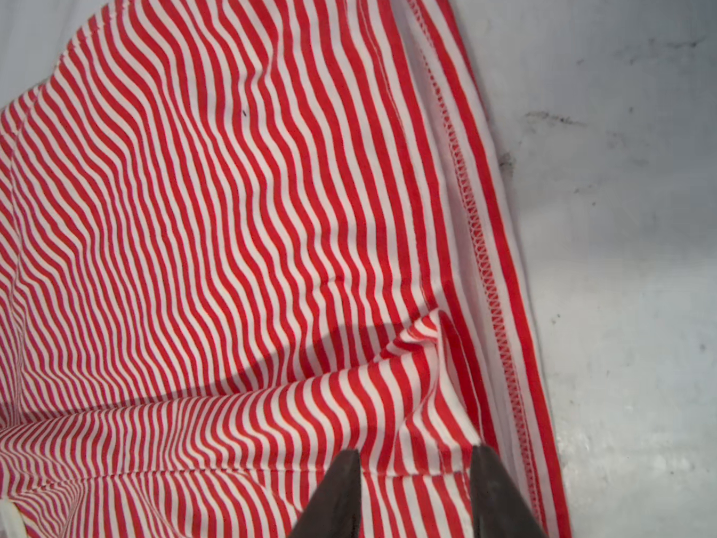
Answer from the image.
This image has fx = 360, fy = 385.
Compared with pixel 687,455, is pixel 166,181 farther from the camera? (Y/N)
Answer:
Y
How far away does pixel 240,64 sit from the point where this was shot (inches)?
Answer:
7.0 inches
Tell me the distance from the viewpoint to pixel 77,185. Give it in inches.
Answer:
10.0 inches
